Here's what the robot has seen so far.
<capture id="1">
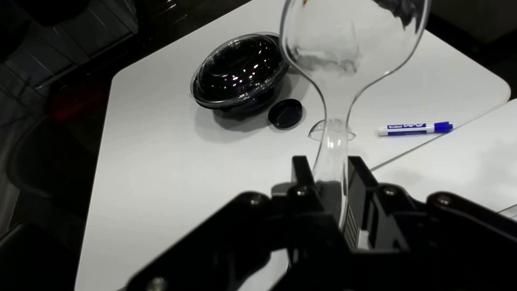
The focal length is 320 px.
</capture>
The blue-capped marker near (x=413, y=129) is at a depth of 0.565 m.
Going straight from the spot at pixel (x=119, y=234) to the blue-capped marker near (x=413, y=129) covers 0.626 m.
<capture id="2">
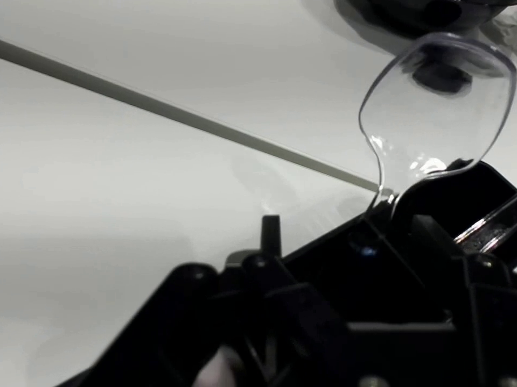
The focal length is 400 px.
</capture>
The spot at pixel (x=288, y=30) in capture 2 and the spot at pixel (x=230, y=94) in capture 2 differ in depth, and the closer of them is the spot at pixel (x=230, y=94) in capture 2.
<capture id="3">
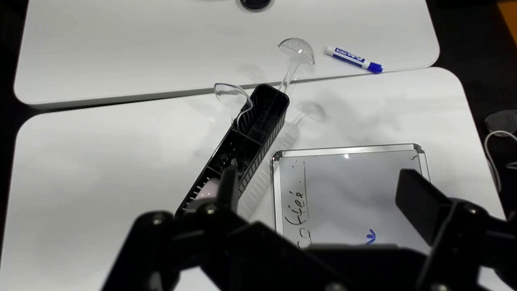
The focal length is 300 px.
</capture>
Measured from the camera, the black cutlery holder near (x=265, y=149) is 0.519 m away.
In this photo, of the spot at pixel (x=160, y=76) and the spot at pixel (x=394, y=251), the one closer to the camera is the spot at pixel (x=394, y=251).
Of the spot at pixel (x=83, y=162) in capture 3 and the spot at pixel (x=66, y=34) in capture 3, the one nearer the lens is the spot at pixel (x=83, y=162) in capture 3.
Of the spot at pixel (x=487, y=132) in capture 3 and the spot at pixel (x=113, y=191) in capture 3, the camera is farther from the spot at pixel (x=487, y=132) in capture 3.
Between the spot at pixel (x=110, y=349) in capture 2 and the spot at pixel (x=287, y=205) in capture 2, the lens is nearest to the spot at pixel (x=110, y=349) in capture 2.
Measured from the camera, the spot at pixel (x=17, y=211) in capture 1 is 1.841 m away.
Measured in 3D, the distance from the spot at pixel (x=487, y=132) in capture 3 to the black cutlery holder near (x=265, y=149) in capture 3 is 1.284 m.
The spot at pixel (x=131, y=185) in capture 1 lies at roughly 0.780 m from the camera.
